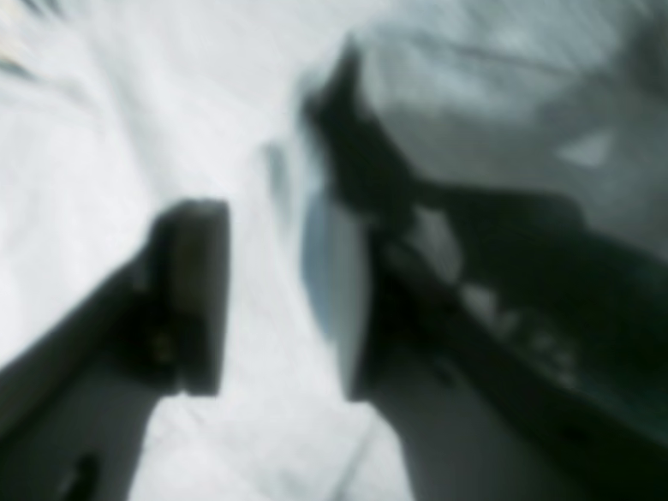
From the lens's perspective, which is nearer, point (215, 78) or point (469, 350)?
point (469, 350)

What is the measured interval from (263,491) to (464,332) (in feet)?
0.578

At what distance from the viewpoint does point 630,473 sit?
53 mm

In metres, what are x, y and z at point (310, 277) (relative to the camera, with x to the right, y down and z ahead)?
(-0.011, 0.012, 0.204)

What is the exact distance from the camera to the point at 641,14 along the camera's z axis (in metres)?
0.155

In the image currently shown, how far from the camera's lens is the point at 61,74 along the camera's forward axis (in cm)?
29.6

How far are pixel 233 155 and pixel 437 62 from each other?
100 millimetres

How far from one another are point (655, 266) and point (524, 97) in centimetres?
6.6

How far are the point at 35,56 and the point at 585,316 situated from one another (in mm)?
365

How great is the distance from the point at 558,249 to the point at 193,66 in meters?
0.190

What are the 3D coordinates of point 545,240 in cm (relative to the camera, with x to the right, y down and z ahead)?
(6.8, -0.3, 16.4)

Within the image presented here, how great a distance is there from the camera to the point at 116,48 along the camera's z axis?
10.57 inches

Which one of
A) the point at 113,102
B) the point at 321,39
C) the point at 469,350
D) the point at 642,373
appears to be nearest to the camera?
the point at 469,350

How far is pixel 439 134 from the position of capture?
0.593 feet

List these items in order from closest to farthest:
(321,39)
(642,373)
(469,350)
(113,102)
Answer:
1. (469,350)
2. (642,373)
3. (321,39)
4. (113,102)

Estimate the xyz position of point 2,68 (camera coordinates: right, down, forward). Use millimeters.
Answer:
(-255, -141, 332)

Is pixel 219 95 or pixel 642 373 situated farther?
pixel 219 95

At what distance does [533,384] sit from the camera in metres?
0.068

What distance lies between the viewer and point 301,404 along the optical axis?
205 millimetres

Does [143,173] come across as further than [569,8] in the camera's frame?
Yes

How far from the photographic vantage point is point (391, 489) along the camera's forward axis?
0.610ft

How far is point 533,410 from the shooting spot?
0.063 metres

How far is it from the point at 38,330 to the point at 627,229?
0.335m
